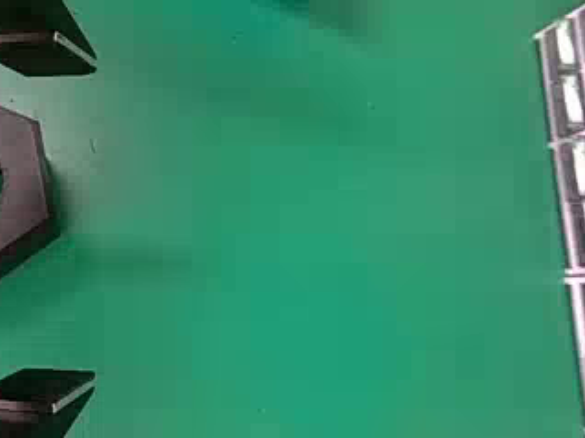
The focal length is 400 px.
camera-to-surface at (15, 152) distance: 7 inches.
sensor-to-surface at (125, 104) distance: 10 inches.
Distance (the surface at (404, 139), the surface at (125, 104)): 10 inches.
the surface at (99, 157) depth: 10 inches.
